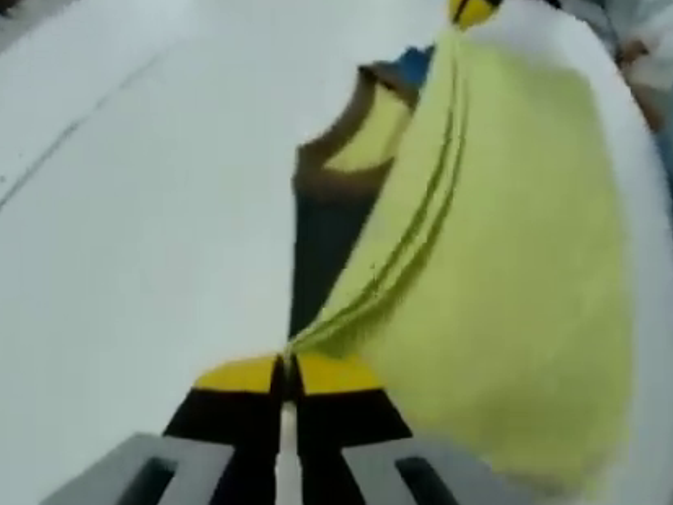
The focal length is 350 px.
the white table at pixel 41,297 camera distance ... 6.1 inches.
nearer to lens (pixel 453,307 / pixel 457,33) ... Pixel 453,307.
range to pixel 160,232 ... 7.3 inches.
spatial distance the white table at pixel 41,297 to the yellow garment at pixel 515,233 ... 11.3 inches.
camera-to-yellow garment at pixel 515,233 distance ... 7.2 inches.
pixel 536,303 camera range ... 6.3 inches.
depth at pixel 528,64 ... 11.3 inches.
